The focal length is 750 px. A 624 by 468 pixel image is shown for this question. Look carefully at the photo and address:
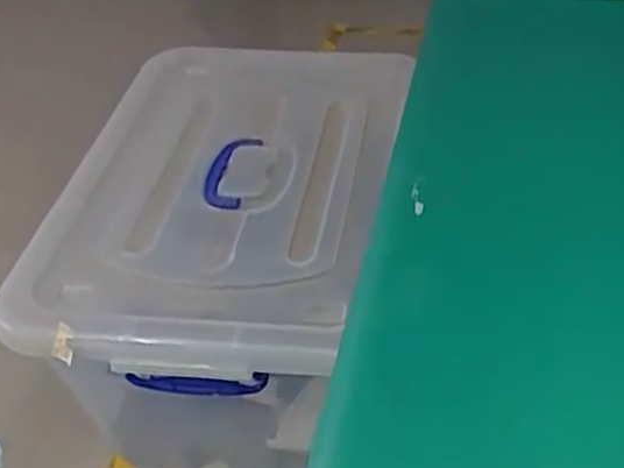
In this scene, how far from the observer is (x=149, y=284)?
93.3cm

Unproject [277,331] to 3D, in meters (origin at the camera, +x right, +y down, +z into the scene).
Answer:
(-0.037, 0.109, 0.849)

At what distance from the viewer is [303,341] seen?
83.6 cm

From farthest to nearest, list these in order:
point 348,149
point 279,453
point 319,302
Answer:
point 348,149 > point 279,453 > point 319,302

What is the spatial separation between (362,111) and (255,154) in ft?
0.576

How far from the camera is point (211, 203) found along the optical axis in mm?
1035

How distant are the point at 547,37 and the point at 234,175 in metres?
0.537

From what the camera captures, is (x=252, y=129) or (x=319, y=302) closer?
(x=319, y=302)

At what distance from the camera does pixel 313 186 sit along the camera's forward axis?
132.5 centimetres

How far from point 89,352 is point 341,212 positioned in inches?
24.18

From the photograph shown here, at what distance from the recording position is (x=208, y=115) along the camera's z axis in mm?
1159

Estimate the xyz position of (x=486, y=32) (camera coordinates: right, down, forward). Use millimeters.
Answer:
(154, -180, 651)

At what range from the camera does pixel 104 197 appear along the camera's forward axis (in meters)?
1.004

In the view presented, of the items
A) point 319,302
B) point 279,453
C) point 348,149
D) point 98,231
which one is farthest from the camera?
point 348,149

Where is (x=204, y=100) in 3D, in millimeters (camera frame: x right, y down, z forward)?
(-162, -203, 1168)

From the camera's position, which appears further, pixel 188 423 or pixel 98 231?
pixel 188 423

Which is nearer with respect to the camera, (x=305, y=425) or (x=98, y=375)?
(x=305, y=425)

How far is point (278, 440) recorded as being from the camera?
102.2 cm

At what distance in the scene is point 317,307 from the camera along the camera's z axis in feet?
2.863

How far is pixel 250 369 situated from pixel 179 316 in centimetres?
11.3

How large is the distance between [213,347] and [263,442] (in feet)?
0.894

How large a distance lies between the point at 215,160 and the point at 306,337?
0.331 m

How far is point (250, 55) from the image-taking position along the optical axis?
4.123 feet
